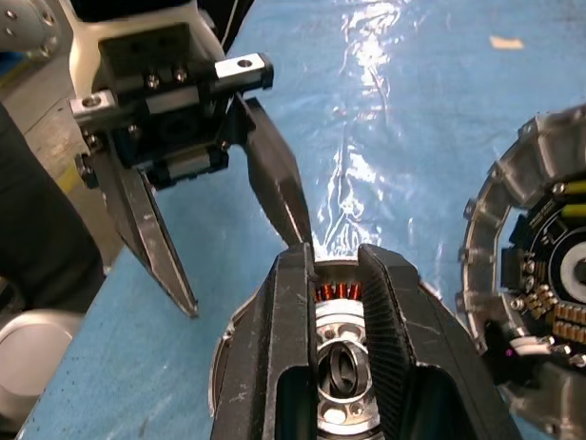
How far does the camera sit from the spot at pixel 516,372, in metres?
Approximately 0.109 m.

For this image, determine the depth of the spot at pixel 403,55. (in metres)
0.384 m from the camera.

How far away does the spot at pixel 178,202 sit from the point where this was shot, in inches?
10.2 in or so.

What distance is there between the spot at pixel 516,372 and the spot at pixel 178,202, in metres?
It comes to 0.215 m.

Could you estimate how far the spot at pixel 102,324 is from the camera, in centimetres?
That's 19.7 cm.

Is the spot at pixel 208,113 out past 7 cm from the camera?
Yep

